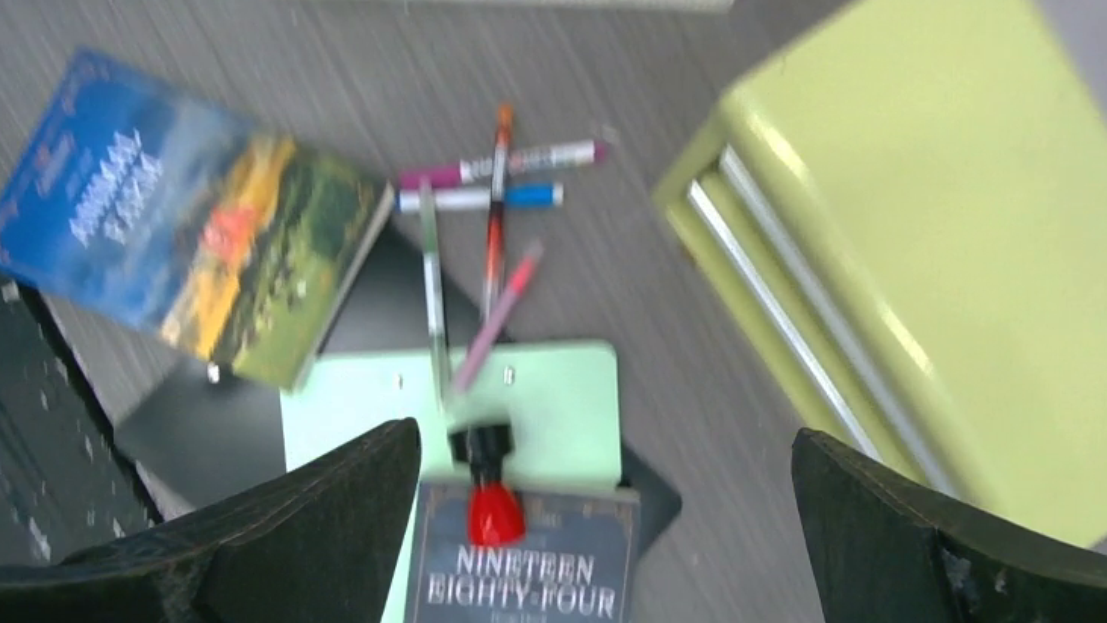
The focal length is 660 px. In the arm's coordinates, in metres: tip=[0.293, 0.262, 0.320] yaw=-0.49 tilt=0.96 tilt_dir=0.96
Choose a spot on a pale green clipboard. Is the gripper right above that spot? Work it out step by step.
Pale green clipboard: pixel (545, 382)
Where the gripper would land: (531, 413)
Offset right in the picture ≈ 0.009 m
Offset up in the picture ≈ 0.021 m
Picture right, in the arm's axes = (cos(yaw), sin(yaw)) = (cos(-0.49), sin(-0.49)) = (0.882, -0.471)
Picture up, in the arm's axes = (-sin(yaw), cos(yaw)) = (0.471, 0.882)
Move = offset right * picture right + offset up * picture up = 0.009 * (0.882, -0.471) + 0.021 * (0.471, 0.882) = (0.018, 0.014) m
Target = tip + move = (0.293, 0.262) + (0.018, 0.014) = (0.311, 0.276) m
Distance to move = sqrt(0.018^2 + 0.014^2) = 0.023 m
Lined up (within 0.02 m)? 0.023 >= 0.02, so no
